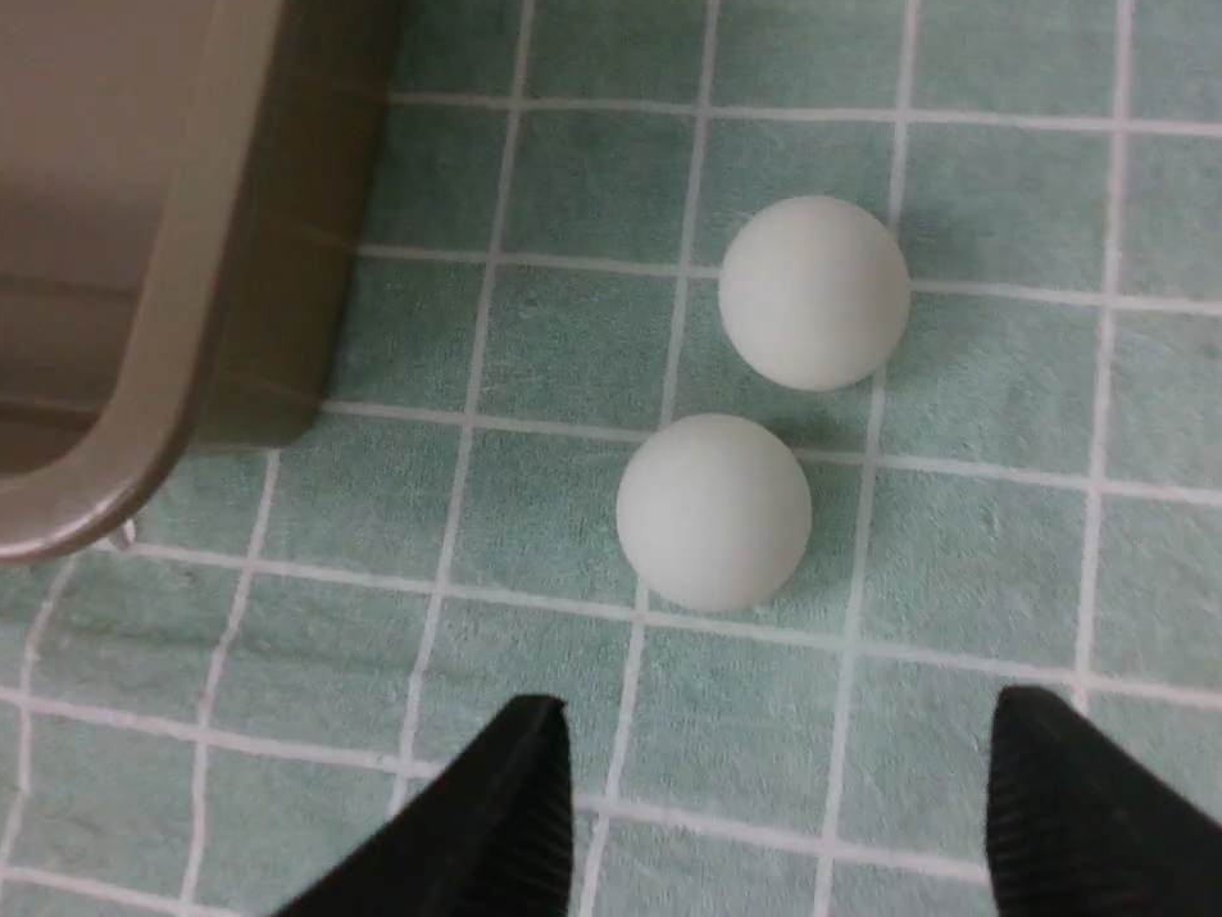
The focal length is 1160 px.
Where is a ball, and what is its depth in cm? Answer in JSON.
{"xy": [714, 511], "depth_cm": 22.9}
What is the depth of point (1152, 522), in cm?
24.7
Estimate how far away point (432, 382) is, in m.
0.284
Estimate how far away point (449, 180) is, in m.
0.293
